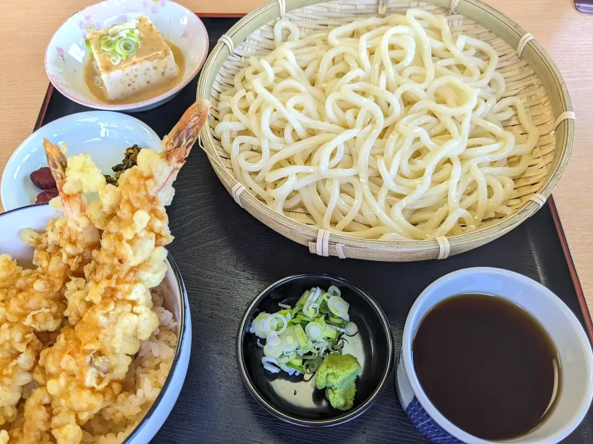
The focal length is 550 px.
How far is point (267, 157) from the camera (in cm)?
35.8
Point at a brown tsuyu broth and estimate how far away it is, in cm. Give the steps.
Position in the image: (486, 365)
Opposite edges: (429, 311), (543, 420)
Apparent span = √((543 − 429)² + (420 − 311)²) = 158 px
Actual span ≈ 7.5 cm
Distance = focal length × actual span / apparent span = 550 × 7.5 / 158 = 26.1 cm
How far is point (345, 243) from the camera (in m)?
0.300
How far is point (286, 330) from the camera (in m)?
0.289
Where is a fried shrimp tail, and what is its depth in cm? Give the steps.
Position in the image: (185, 133)
Opposite edges: (167, 161), (205, 100)
Apparent span = √((205 − 167)² + (161 − 100)²) = 72 px
Actual span ≈ 3.2 cm
Distance = focal length × actual span / apparent span = 550 × 3.2 / 72 = 24.4 cm
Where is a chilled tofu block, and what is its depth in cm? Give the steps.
Position in the image: (134, 64)
Opposite edges: (97, 68), (172, 54)
Apparent span = √((172 − 97)² + (68 − 54)²) = 76 px
Actual span ≈ 5.3 cm
Distance = focal length × actual span / apparent span = 550 × 5.3 / 76 = 38.4 cm
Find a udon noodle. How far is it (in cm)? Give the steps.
Position in the image: (377, 127)
Opposite edges: (219, 110), (533, 145)
Apparent span = √((533 − 219)² + (145 − 110)²) = 316 px
Actual span ≈ 20.9 cm
Distance = focal length × actual span / apparent span = 550 × 20.9 / 316 = 36.4 cm
